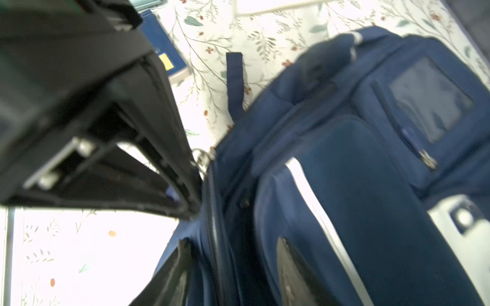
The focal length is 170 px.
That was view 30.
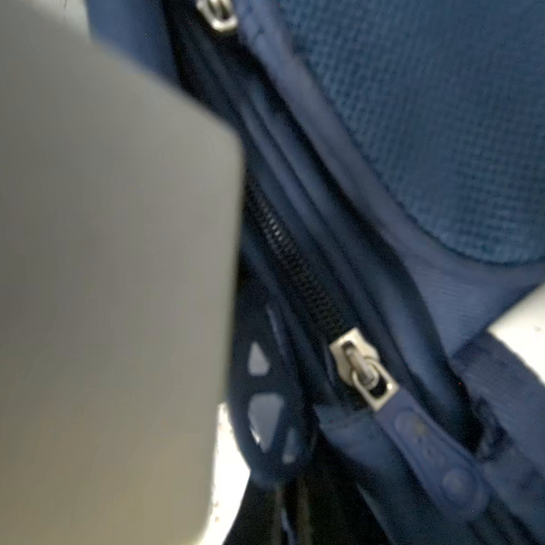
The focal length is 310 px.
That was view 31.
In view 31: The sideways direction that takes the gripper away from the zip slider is left.
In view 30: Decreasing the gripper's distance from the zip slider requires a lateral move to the right.
